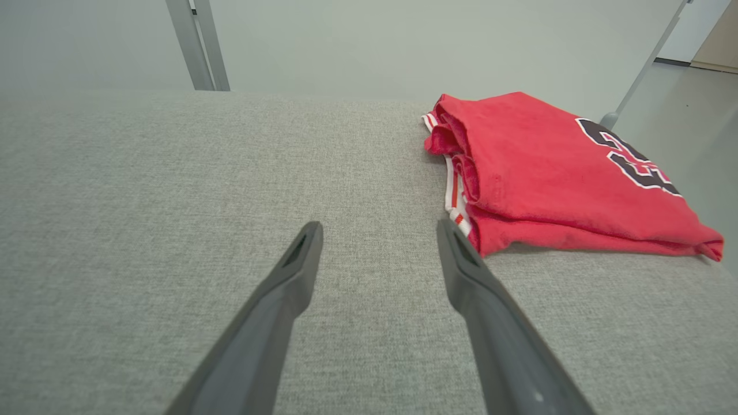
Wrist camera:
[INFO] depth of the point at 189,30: 21.5 inches
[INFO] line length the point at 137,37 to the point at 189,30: 4.2 inches
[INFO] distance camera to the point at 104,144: 8.5 inches
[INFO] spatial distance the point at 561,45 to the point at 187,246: 30.9 inches
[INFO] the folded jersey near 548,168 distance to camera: 8.0 inches
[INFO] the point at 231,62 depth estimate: 23.2 inches
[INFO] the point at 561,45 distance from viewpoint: 23.8 inches
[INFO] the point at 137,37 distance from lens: 21.3 inches
